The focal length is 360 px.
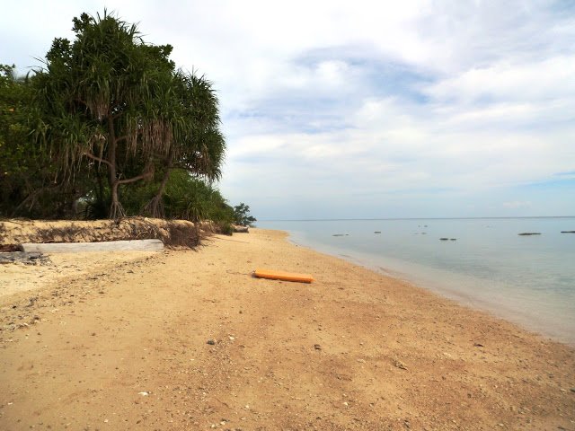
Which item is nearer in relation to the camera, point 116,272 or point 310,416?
point 310,416

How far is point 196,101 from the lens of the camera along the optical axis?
427 inches

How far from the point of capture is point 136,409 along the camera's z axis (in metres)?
2.71

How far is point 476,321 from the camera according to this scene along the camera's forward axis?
6.25m

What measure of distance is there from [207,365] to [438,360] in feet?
8.56

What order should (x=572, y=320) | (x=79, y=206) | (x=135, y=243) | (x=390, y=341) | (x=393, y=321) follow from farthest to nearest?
(x=79, y=206) → (x=135, y=243) → (x=572, y=320) → (x=393, y=321) → (x=390, y=341)

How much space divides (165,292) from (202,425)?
316 cm

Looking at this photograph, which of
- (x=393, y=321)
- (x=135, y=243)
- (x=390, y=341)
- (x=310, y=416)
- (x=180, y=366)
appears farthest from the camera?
(x=135, y=243)

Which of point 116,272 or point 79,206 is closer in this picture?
point 116,272

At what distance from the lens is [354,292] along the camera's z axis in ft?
24.0

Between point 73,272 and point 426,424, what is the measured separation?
5668 millimetres

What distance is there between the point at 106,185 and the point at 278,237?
14.8 meters

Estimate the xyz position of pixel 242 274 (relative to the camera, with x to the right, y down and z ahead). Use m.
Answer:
(-0.96, 1.24, 7.66)

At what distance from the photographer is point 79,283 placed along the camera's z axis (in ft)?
17.8

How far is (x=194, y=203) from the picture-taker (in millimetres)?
12547

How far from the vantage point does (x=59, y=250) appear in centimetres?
710

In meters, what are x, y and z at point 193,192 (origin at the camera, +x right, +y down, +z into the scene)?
(-3.34, -0.81, 12.90)

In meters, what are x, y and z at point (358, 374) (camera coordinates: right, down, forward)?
(0.70, 1.59, 3.62)

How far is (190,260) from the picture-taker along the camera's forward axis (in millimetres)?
8109

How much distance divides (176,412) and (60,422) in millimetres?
767

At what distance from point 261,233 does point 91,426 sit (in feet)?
77.4

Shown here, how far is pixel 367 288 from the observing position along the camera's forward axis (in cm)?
792
